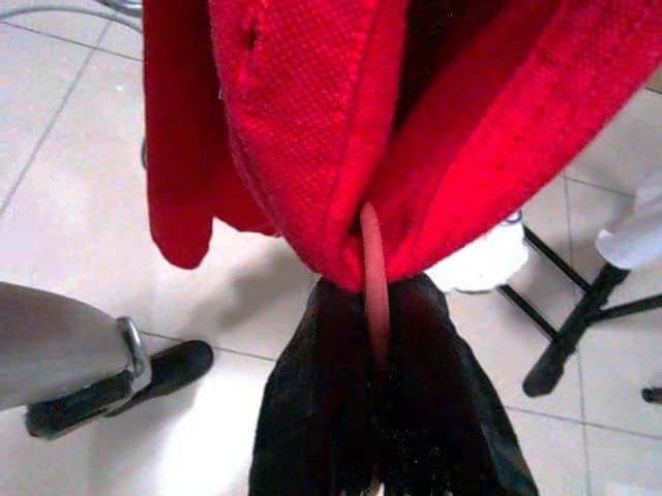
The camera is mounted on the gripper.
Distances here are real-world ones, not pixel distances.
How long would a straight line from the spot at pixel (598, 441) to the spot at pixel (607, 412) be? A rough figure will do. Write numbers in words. six centimetres
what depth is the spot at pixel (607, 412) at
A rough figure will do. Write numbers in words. seventy-seven centimetres
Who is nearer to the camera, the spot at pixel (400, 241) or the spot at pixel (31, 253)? the spot at pixel (400, 241)
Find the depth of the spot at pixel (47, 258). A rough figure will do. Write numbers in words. seventy-one centimetres
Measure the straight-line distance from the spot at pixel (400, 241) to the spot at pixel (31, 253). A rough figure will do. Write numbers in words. eighty-two centimetres
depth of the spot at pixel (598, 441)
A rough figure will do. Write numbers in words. seventy-five centimetres
